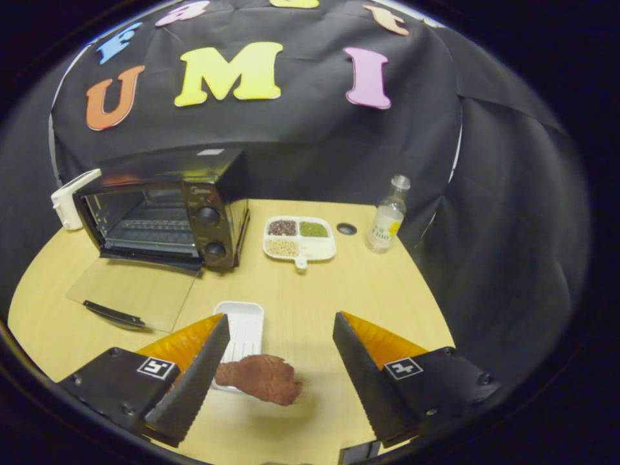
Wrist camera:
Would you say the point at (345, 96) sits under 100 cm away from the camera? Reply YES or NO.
YES.
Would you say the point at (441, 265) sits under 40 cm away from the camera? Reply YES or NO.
NO.
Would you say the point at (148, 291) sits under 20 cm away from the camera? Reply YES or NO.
NO.
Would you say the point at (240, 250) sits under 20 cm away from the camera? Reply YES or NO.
NO.
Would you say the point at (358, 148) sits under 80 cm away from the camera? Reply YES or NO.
YES.
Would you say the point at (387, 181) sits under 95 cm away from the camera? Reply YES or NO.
YES.
